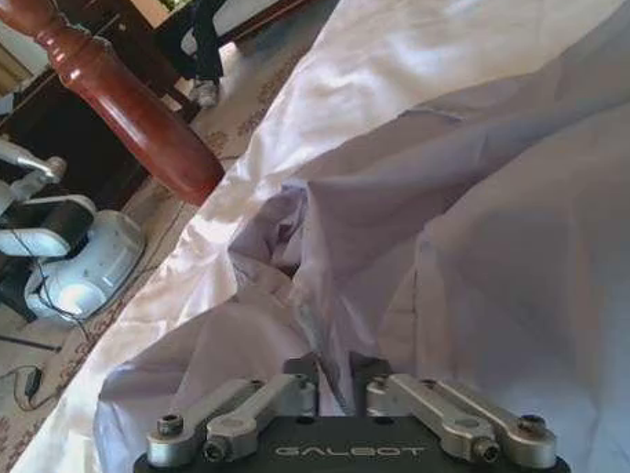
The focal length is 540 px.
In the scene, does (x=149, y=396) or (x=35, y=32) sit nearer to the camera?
(x=149, y=396)

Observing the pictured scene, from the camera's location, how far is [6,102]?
2.893 metres

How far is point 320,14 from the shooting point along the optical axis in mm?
3555

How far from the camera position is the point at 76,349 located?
2242 mm

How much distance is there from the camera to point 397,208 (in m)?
0.310

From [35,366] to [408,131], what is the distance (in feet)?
8.085

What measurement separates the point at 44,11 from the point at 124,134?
0.197 m

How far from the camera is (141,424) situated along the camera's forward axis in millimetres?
303

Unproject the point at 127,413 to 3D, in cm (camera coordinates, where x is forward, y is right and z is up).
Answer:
(30.8, -10.9, -10.2)

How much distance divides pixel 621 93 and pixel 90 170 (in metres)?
3.175

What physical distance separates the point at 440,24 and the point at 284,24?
3646 mm

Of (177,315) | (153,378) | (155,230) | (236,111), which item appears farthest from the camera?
(236,111)

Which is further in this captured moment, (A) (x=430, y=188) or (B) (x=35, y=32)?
(B) (x=35, y=32)

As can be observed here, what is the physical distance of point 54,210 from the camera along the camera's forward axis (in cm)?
232.4

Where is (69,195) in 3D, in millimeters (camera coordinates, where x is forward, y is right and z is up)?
(2372, -1090, 184)

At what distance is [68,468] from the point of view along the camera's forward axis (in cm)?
43.8

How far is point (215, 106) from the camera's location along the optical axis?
11.774ft

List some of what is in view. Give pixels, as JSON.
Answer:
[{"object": "grey fabric", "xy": [532, 226]}]
